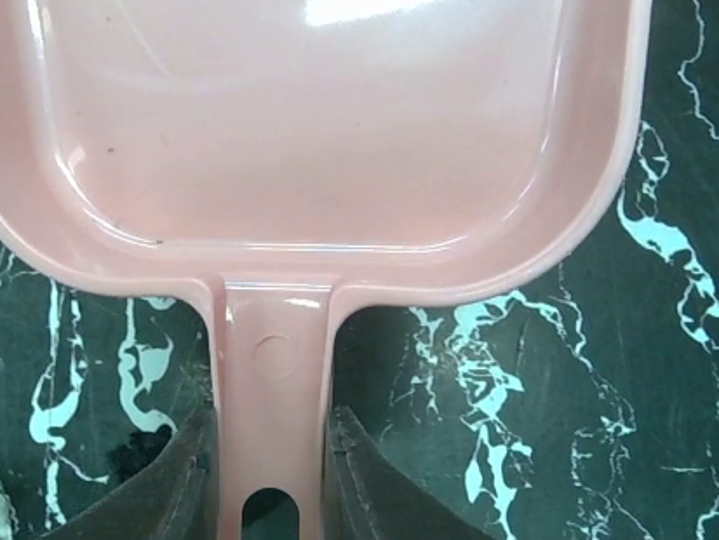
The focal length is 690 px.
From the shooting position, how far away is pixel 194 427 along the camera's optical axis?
124 mm

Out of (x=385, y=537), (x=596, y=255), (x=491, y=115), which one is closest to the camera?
(x=385, y=537)

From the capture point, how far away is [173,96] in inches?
6.38

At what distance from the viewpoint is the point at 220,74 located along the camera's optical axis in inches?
6.39

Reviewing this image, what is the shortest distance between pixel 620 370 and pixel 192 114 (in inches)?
8.03

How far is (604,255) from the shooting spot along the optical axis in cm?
29.7

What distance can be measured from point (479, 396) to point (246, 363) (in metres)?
0.158

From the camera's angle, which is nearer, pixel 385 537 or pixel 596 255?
pixel 385 537

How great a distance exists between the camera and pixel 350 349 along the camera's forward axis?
281 millimetres

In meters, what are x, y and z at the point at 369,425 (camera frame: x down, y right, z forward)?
(0.063, 0.004, 0.273)

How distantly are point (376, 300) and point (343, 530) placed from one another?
2.22 inches

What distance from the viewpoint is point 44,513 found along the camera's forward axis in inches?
10.12

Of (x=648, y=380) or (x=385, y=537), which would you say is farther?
(x=648, y=380)

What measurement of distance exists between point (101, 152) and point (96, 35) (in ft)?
0.088

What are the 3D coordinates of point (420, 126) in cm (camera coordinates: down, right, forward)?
(-3.3, 1.4, 16.4)

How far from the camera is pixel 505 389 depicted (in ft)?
0.918

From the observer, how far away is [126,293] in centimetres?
13.6

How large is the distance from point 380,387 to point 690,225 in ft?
0.480

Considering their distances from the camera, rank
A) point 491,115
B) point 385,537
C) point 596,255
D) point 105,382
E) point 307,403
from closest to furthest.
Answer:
point 385,537 < point 307,403 < point 491,115 < point 105,382 < point 596,255

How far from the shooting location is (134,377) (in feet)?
0.899

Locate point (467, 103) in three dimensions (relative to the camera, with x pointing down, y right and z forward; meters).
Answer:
(-0.038, 0.024, 0.163)

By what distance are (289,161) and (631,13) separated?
76 mm

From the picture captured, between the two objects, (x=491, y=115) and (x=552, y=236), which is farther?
(x=491, y=115)
